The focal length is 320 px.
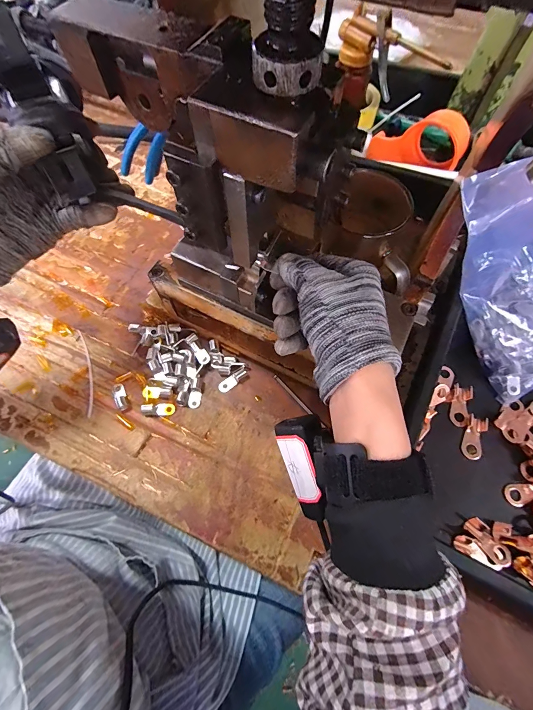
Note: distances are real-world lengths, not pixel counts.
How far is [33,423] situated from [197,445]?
172 millimetres

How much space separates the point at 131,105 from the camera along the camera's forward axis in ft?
0.70

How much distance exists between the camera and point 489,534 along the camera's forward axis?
0.28 meters

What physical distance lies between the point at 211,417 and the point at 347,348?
195 mm

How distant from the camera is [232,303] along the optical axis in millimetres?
279

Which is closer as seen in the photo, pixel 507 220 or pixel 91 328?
pixel 507 220

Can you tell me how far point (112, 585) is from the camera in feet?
1.05

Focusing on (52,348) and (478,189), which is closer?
(478,189)

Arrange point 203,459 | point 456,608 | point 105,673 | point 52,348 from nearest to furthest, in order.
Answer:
point 456,608
point 105,673
point 203,459
point 52,348

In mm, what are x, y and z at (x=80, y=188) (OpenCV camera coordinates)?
(-131, -117, 225)

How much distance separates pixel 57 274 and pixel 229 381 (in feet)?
0.88

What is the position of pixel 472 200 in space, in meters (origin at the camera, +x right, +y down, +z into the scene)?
(0.159, -0.119, 0.251)

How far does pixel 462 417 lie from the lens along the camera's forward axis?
1.070ft

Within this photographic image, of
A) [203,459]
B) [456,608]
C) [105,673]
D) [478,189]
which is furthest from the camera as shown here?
[203,459]

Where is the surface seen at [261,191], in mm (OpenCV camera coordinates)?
(-3, -89, 176)

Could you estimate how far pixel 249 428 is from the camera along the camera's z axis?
326mm

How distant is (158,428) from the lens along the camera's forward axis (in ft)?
1.07

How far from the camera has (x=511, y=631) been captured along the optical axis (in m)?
0.26

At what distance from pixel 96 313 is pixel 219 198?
0.887 ft

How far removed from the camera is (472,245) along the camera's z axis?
268 millimetres

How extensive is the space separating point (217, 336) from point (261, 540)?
20.5 cm

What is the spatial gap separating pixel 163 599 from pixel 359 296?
14.96 inches

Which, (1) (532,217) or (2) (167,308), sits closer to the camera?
(1) (532,217)
